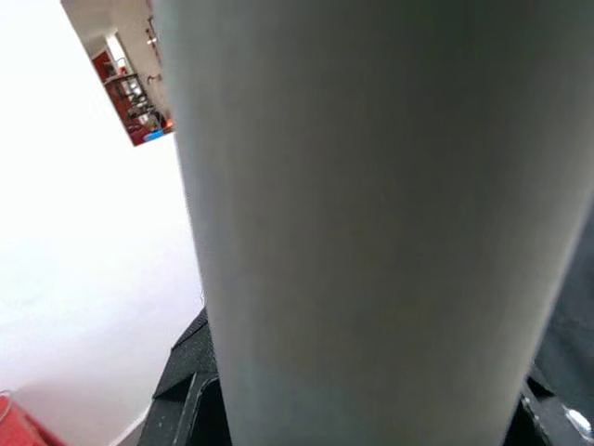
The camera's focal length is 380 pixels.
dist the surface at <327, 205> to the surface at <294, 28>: 2 cm
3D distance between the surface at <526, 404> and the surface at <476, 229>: 4 cm
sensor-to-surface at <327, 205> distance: 4 cm
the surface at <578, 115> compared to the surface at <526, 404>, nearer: the surface at <578, 115>
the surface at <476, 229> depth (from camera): 4 cm
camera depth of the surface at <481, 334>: 5 cm
